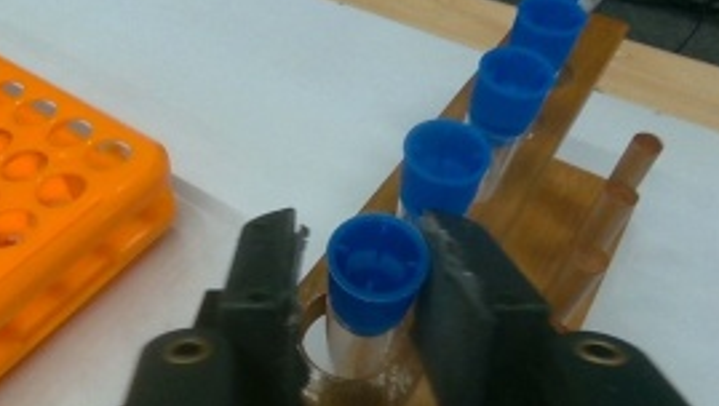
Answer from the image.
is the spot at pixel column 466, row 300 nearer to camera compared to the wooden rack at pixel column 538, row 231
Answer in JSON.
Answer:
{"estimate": true}
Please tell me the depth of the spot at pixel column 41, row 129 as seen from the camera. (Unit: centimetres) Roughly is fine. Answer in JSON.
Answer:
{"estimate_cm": 22}
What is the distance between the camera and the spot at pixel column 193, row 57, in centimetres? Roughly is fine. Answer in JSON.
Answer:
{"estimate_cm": 34}
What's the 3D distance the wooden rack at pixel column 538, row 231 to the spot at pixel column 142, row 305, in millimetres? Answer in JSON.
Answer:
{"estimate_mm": 164}
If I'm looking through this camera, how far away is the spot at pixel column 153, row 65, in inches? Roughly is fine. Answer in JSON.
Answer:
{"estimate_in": 13}
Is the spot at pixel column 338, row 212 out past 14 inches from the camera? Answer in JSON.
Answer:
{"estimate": false}
